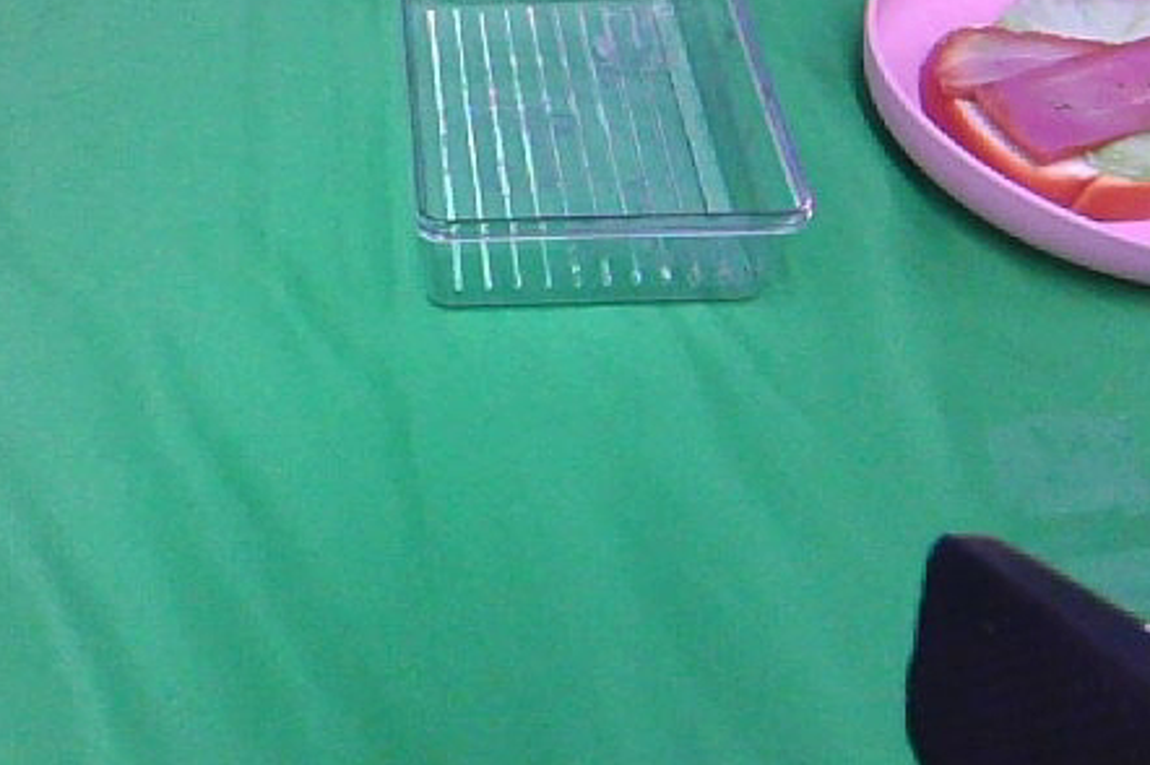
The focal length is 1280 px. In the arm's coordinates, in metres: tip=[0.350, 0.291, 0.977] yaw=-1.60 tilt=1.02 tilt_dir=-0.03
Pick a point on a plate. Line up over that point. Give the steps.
Plate: at (1031, 225)
Where the gripper would land: below the image
Gap right in the image ~ 0.235 m
Gap up in the image ~ 0.257 m
Image right, in the arm's axes = (cos(yaw), sin(yaw)) = (cos(-1.60), sin(-1.60)) = (-0.029, -1.000)
Image up, in the arm's axes = (-sin(yaw), cos(yaw)) = (1.000, -0.029)
Move = gap right * image right + gap up * image up = 0.235 * (-0.029, -1.000) + 0.257 * (1.000, -0.029) = (0.250, -0.242) m
New position = tip + move = (0.350, 0.291) + (0.250, -0.242) = (0.600, 0.049) m
Distance to move = sqrt(0.250**2 + (-0.242)**2) = 0.348 m
Lined up before moving (within 0.02 m)? 0.348 >= 0.02, so no
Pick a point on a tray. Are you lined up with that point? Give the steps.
Tray: at (604, 225)
Where the gripper would land: below the image
Gap right in the image ~ 0.075 m
Gap up in the image ~ 0.234 m
Image right, in the arm's axes = (cos(yaw), sin(yaw)) = (cos(-1.60), sin(-1.60)) = (-0.029, -1.000)
Image up, in the arm's axes = (-sin(yaw), cos(yaw)) = (1.000, -0.029)
Move = gap right * image right + gap up * image up = 0.075 * (-0.029, -1.000) + 0.234 * (1.000, -0.029) = (0.232, -0.082) m
New position = tip + move = (0.350, 0.291) + (0.232, -0.082) = (0.582, 0.209) m
Distance to move = sqrt(0.232**2 + (-0.082)**2) = 0.246 m
Lined up (within 0.02 m)? 0.246 >= 0.02, so no
